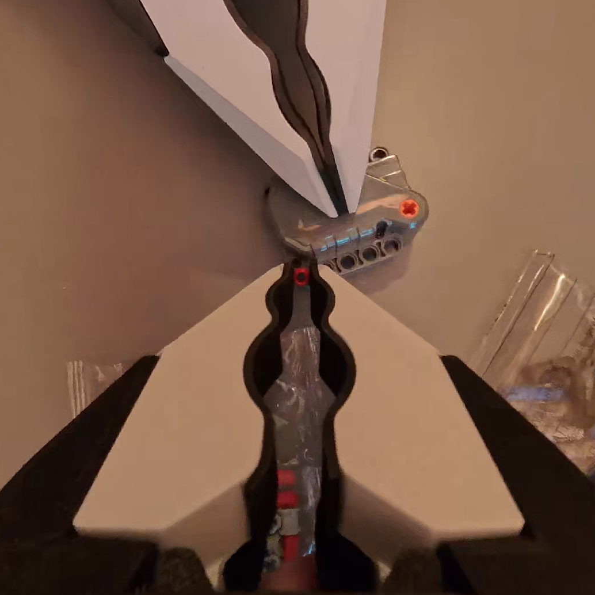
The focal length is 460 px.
The distance between the camera and the point at x=87, y=536 comes out to 62 mm.
Between the point at x=437, y=477 and the point at x=418, y=15, the greater distance from the camera belongs to the point at x=418, y=15.
The camera is separated from the point at x=376, y=439 by 76 mm.
The camera is separated from the point at x=415, y=412 by 81 mm.
Of the two, the point at x=226, y=520 and the point at x=202, y=13, the farther is the point at x=202, y=13.
From the point at x=202, y=13 to the point at x=376, y=439 it is 106 mm.
The distance separating the point at x=226, y=520 and the point at x=87, y=536 is roughly 19 mm.
The estimated distance from the point at x=415, y=412 to the point at x=437, y=477 is 14 mm.
